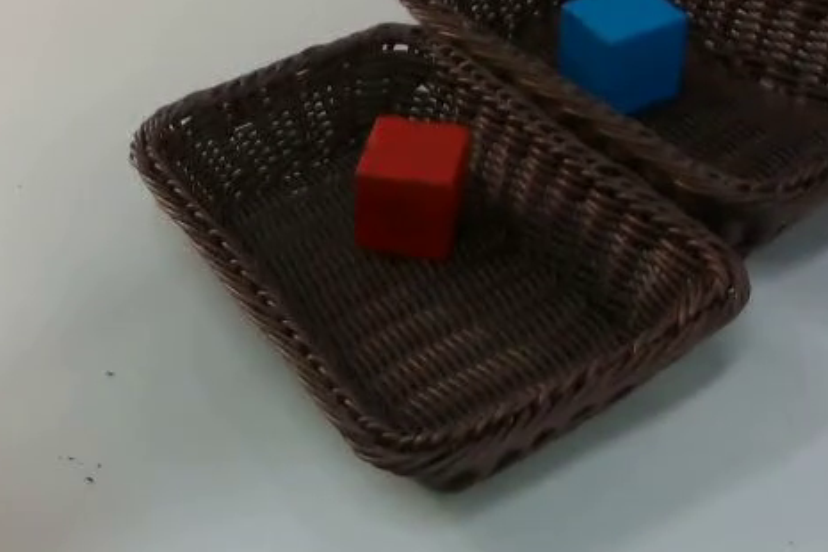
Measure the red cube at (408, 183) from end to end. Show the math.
Real span ~ 6.7 cm
Endpoints: (397, 254), (419, 122)
Span in the image = sqrt((419 - 397)**2 + (254 - 122)**2) = 134 px
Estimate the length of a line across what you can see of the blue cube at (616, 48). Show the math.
Real span ~ 6.7 cm
Endpoints: (560, 48), (684, 48)
Span in the image = 684 - 560 = 124 px
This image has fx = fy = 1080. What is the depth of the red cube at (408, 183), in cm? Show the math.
Distance from the camera = focal length * real span / span in the image = 1080 * 6.7 / 134 = 54.0 cm
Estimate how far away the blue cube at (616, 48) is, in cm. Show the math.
Distance from the camera = focal length * real span / span in the image = 1080 * 6.7 / 124 = 58.4 cm
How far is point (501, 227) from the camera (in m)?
0.580
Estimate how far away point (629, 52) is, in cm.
59.2
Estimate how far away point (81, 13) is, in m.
0.797
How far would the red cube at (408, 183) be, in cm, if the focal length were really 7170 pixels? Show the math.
Distance from the camera = focal length * real span / span in the image = 7170 * 6.7 / 134 = 358.5 cm
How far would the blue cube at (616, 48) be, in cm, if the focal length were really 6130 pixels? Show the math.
Distance from the camera = focal length * real span / span in the image = 6130 * 6.7 / 124 = 331.2 cm
